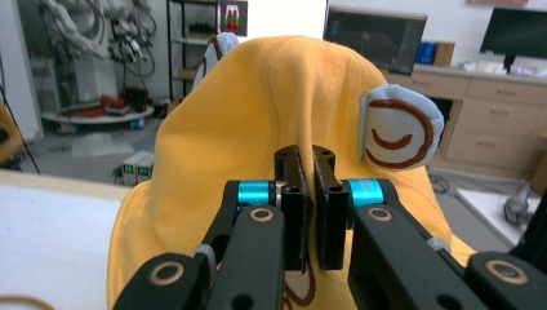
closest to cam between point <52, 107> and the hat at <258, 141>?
The hat at <258, 141>

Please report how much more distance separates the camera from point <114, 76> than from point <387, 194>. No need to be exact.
2.8 m

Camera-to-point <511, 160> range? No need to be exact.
2.4 m

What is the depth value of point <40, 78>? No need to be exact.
2.3 m

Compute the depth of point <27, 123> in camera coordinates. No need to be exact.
2.1 m

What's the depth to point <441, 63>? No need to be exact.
2.3 m

